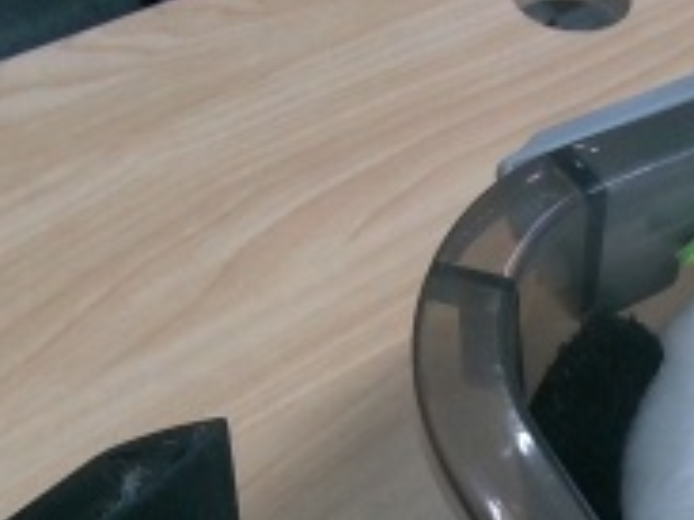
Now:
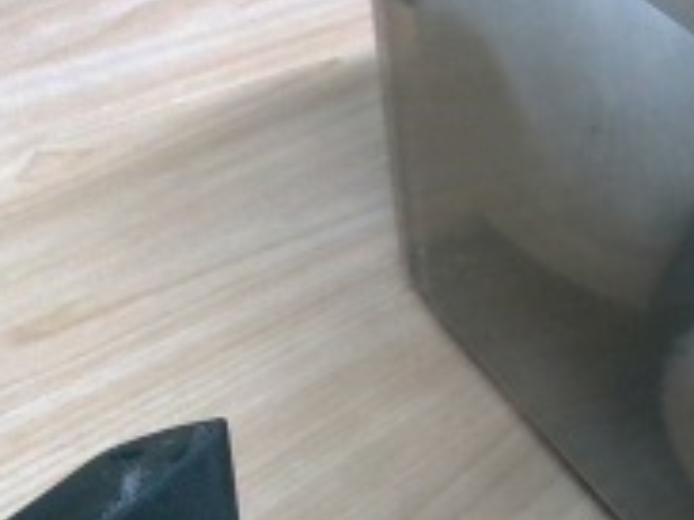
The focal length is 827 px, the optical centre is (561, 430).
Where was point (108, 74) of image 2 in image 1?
[210, 361]
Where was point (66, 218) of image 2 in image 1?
out of view
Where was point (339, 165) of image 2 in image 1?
hidden
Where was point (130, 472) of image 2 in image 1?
on the gripper
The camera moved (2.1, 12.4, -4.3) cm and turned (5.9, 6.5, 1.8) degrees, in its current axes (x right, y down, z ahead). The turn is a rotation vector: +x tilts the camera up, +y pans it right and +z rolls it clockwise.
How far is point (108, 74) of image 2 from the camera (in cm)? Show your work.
Same point in image 1: (210, 361)
Lens distortion: small
Corrected for the turn = (210, 361) rotated by (-5.9, -6.5, -1.8) degrees = (93, 458)
Parallax in y = 458 - 74 = 384 px
Pixels from centre = 458 - 430 = 28 px
Depth = (focal length * move down - pixels from centre * move ahead) / parallax = (827 * 12.4 - 28 * (-4.3)) / 384 = (10254.8 - (-120.4)) / 384 = 10375.2 / 384 = 27.0 cm
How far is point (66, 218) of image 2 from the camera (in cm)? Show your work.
Same point in image 1: out of view, so can't triangulate
Depth by eye: about 22.7 cm
